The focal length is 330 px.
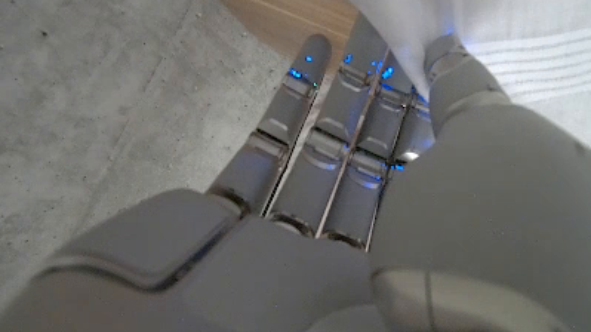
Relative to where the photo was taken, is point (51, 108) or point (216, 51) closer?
point (51, 108)

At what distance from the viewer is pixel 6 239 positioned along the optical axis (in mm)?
392

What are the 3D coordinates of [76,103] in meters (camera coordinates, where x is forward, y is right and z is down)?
(0.375, -0.221, -0.061)

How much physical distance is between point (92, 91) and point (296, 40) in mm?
230

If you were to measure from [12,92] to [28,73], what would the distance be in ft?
0.069

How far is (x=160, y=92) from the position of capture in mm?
426

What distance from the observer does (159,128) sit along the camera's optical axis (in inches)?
17.54

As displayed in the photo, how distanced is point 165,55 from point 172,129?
9.0 cm

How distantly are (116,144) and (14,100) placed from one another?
9.7 cm

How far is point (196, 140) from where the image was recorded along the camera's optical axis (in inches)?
19.26

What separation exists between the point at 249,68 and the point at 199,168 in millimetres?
155

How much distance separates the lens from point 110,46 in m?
0.372

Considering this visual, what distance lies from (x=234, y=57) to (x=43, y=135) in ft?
0.741

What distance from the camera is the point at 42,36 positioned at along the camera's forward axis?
33.4 centimetres

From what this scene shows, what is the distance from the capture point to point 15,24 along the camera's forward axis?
0.319 metres

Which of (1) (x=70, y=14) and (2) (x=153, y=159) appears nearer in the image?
(1) (x=70, y=14)

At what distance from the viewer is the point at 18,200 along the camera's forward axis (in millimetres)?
384

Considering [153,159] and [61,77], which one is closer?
[61,77]

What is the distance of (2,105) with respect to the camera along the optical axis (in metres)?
0.339

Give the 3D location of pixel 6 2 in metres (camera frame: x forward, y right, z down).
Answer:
(0.309, -0.235, -0.126)

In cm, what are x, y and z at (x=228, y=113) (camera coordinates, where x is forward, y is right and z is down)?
(50.6, -9.4, -7.3)
